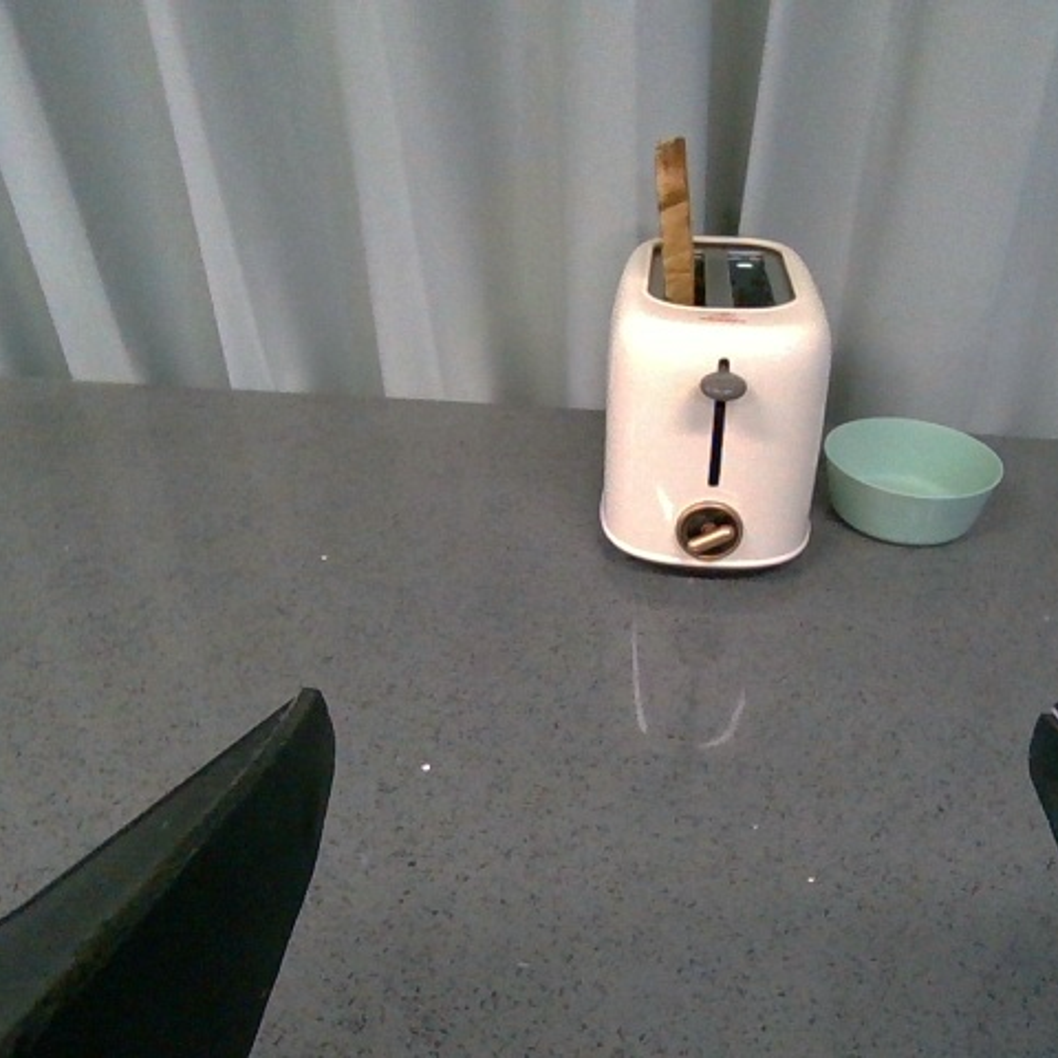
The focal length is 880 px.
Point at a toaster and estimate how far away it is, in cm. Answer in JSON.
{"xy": [717, 380], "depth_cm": 46.3}
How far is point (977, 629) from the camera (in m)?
0.52
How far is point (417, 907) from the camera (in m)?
0.35
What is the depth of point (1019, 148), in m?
0.62
